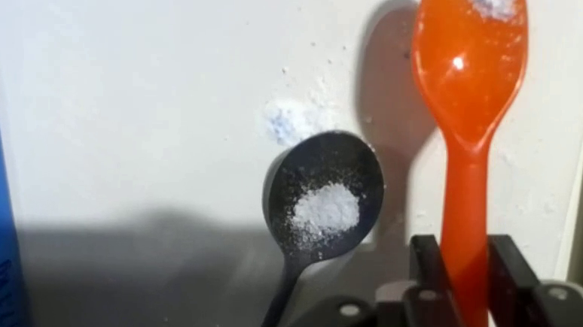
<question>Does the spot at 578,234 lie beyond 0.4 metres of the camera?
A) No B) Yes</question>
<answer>A</answer>
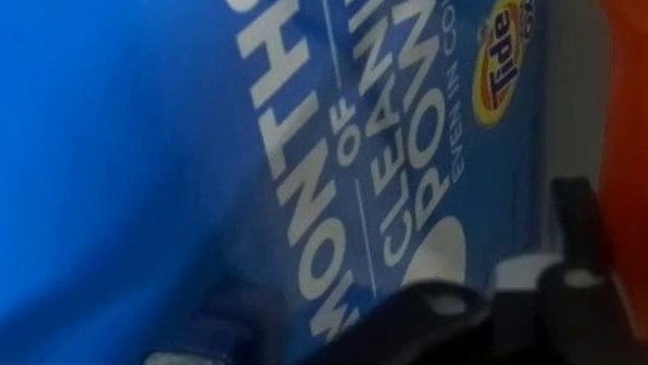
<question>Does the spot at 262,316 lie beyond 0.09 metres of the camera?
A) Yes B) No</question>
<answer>A</answer>
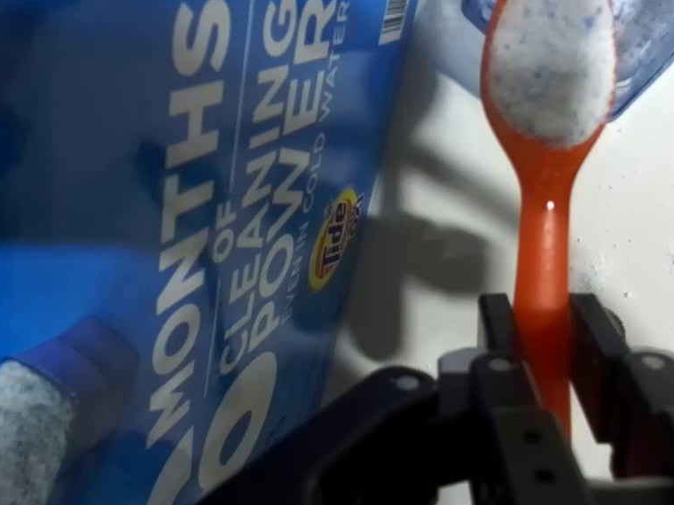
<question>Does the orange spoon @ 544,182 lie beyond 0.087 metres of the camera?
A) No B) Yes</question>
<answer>B</answer>
